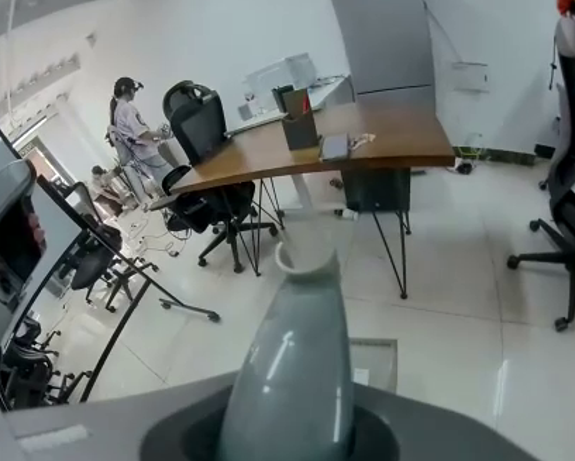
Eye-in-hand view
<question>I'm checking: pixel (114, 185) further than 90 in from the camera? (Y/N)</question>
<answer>Y</answer>
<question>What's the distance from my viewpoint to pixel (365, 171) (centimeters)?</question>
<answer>Looks like 126.8 cm.</answer>
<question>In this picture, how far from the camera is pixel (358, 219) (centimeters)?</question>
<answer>144.2 cm from the camera.</answer>
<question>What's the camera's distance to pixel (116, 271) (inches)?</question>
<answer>The camera is 63.7 in from pixel (116, 271).</answer>
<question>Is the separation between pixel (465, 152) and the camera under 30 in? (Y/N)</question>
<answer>N</answer>
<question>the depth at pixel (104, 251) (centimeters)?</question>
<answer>Its depth is about 144.0 cm.</answer>
